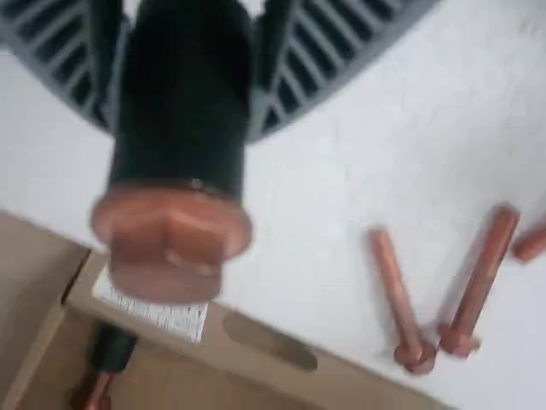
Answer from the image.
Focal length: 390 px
Checking: how far is the surface at (189, 30) from my camera right now?
A) 416 mm B) 111 mm C) 268 mm D) 172 mm
Answer: B) 111 mm
The surface at (195, 31) — depth?
A) 111 mm B) 24 mm C) 51 mm
Answer: A) 111 mm
Compute the depth of the surface at (190, 53) in camera coordinates.
A) 56 mm B) 108 mm C) 207 mm
Answer: B) 108 mm
What is the true 3D distance from the surface at (190, 53) to the surface at (174, 39)?
Answer: 7 mm
Is the surface at (516, 286) more in the foreground than the surface at (149, 119)?
A) Yes B) No
Answer: B) No
Taking depth into account, what's the distance between the surface at (149, 119) and the surface at (195, 31)?
A) 123 mm B) 76 mm C) 48 mm D) 30 mm
Answer: D) 30 mm
Depth reading at the surface at (246, 84)?
A) 78 mm B) 169 mm C) 53 mm D) 115 mm
Answer: D) 115 mm
